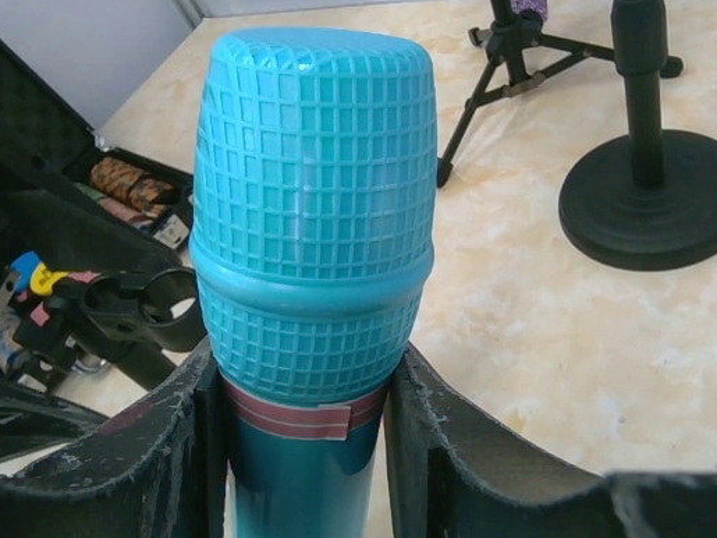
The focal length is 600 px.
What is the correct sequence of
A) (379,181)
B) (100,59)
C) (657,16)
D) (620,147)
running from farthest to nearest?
(100,59) → (620,147) → (657,16) → (379,181)

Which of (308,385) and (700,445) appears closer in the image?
(308,385)

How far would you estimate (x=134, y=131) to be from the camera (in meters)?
0.76

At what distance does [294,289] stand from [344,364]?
19 millimetres

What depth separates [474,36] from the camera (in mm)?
569

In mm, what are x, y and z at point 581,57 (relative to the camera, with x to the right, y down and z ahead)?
(168, -160, 461)

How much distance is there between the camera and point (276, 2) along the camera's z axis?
829 millimetres

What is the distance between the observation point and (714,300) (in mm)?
341

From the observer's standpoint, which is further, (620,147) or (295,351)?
(620,147)

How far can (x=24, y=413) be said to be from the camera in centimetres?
22.3

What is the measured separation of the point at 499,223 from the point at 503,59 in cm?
13.4

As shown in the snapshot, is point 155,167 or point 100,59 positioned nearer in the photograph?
point 155,167

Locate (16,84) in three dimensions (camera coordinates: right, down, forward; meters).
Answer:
(-0.376, -0.202, 0.637)

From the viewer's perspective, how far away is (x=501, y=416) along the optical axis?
1.136 ft

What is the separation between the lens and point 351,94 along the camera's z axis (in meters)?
0.09

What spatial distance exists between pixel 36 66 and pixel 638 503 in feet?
2.95

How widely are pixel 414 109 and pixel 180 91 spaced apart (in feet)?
2.47

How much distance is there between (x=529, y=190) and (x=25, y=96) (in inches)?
21.56

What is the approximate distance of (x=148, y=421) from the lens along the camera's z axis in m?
0.09

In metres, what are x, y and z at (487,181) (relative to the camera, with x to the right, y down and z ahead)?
(0.098, -0.066, 0.463)

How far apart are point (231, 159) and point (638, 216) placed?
339 millimetres

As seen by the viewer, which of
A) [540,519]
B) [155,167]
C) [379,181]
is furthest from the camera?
[155,167]

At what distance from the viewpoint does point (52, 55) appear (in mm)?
781
